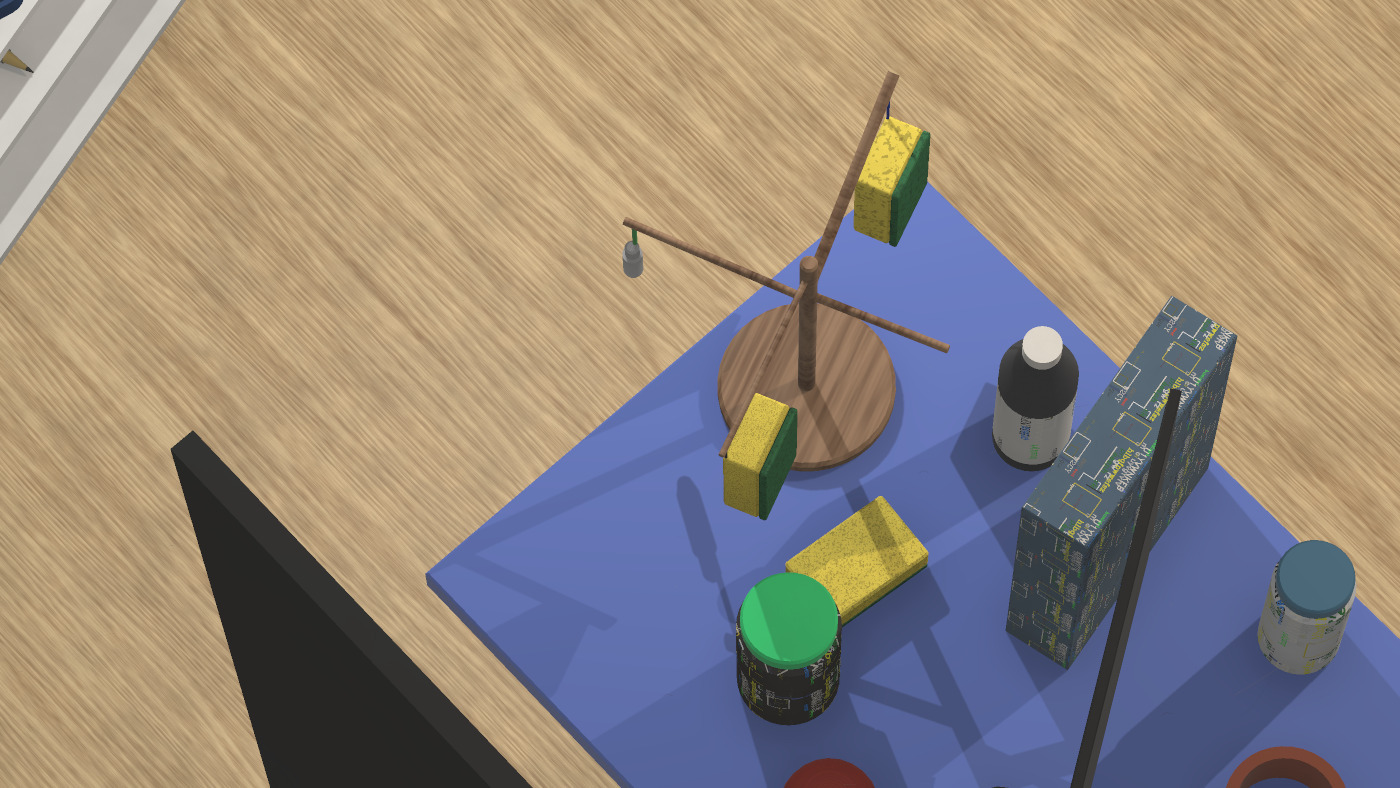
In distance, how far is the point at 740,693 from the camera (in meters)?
3.906

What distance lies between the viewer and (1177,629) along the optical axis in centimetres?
393.1

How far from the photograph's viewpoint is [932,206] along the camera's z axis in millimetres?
4068

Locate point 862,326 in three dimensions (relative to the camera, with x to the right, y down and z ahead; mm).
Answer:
(128, -53, 4014)

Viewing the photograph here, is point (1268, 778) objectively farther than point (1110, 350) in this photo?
No

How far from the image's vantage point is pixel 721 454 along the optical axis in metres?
3.739

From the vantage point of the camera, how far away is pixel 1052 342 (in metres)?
3.823

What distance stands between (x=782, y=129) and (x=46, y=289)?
74.8 centimetres

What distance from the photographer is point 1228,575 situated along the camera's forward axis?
12.950 ft

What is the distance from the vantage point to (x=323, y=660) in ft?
11.477

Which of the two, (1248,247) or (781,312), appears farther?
(1248,247)

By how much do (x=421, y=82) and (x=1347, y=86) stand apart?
0.929m

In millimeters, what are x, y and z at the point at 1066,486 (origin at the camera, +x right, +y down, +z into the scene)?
(265, 67, 3689)

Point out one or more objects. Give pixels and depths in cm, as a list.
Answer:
- sponge (862, 558): 392.6 cm
- jar (788, 649): 378.0 cm

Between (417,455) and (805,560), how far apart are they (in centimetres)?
110.9

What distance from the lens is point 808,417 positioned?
3.986m

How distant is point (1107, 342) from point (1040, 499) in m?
1.340
